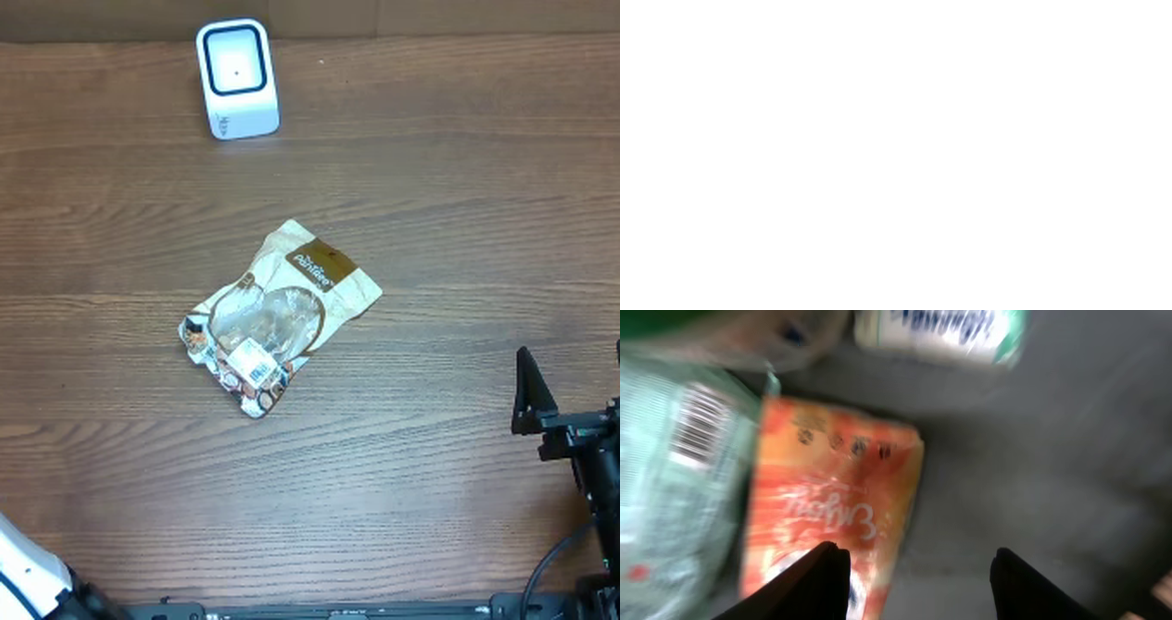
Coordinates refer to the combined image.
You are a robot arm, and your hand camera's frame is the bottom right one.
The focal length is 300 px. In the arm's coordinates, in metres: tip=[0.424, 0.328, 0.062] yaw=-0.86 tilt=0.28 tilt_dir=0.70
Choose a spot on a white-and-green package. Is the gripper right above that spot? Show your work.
White-and-green package: at (939, 319)
Where the gripper would land: (915, 514)
Error right in the image: about 0.007 m
Error up in the image: about 0.074 m
Image right, in the arm's axes = (cos(yaw), sin(yaw)) = (cos(-0.86), sin(-0.86)) = (0.652, -0.758)
Image up, in the arm's axes = (-sin(yaw), cos(yaw)) = (0.758, 0.652)
Move = error right * image right + error up * image up = 0.007 * (0.652, -0.758) + 0.074 * (0.758, 0.652) = (0.061, 0.043) m
Goal = tip + move = (0.424, 0.328) + (0.061, 0.043) = (0.485, 0.371) m
Length of the move = sqrt(0.061^2 + 0.043^2) = 0.075 m
Lined up (within 0.02 m)? 0.075 >= 0.02, so no
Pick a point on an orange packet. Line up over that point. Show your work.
Orange packet: at (834, 500)
Where the gripper would land: (915, 514)
Error right in the image: about -0.031 m
Error up in the image: about 0.013 m
Image right, in the arm's axes = (cos(yaw), sin(yaw)) = (cos(-0.86), sin(-0.86)) = (0.652, -0.758)
Image up, in the arm's axes = (-sin(yaw), cos(yaw)) = (0.758, 0.652)
Move = error right * image right + error up * image up = -0.031 * (0.652, -0.758) + 0.013 * (0.758, 0.652) = (-0.010, 0.032) m
Goal = tip + move = (0.424, 0.328) + (-0.010, 0.032) = (0.414, 0.360) m
Length of the move = sqrt((-0.010)^2 + 0.032^2) = 0.034 m
Lined up already (within 0.02 m)? 0.034 >= 0.02, so no
